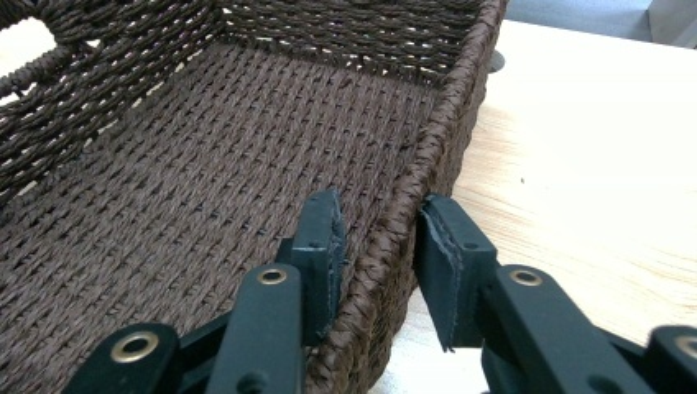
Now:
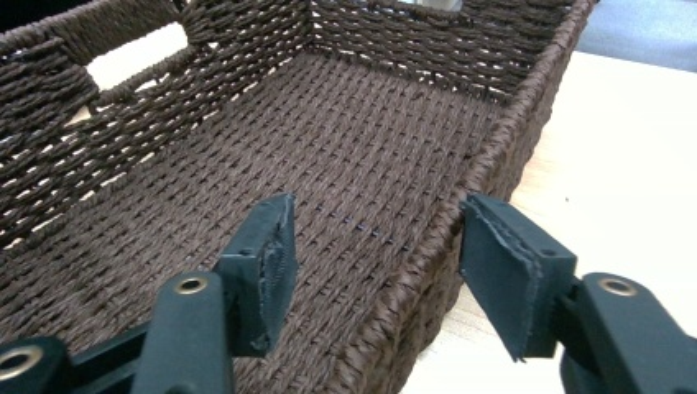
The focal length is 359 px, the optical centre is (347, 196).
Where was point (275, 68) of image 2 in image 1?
[183, 63]
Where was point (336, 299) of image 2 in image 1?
hidden
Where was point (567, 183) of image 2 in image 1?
[522, 163]
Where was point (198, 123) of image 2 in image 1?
[92, 139]
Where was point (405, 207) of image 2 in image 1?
[349, 213]
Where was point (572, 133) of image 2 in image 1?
[521, 108]
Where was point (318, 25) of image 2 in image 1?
[227, 10]
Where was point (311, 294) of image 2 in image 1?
hidden
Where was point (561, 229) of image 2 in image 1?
[521, 216]
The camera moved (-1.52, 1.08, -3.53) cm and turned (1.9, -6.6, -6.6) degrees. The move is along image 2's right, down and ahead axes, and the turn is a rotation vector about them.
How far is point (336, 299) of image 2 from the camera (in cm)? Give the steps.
In image 1: hidden, so can't triangulate
Estimated depth ≈ 20.3 cm
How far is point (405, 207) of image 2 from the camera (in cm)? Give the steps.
In image 1: (349, 213)
Lens distortion: small
With the camera's turn undone = (349, 213) rotated by (-1.9, 6.6, 6.6) degrees = (388, 228)
Disparity in y = 228 − 207 = 21 px
Pixels from centre = 228 − 196 = 32 px
Depth = (focal length × move down − pixels from centre × move ahead) / disparity = (359 × 1.08 − 32 × (-3.53)) / 21 = (387.72 − (-112.96)) / 21 = 500.68 / 21 = 23.8 cm
